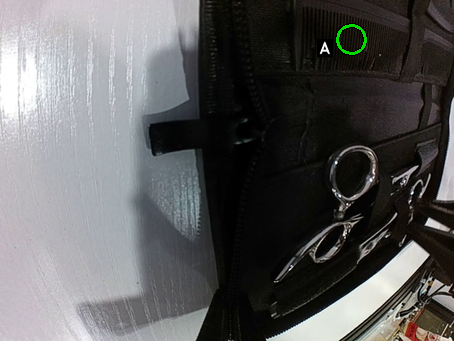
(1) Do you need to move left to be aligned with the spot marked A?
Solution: no
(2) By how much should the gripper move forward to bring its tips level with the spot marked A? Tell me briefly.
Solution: Approx. 1.7 centimetres.
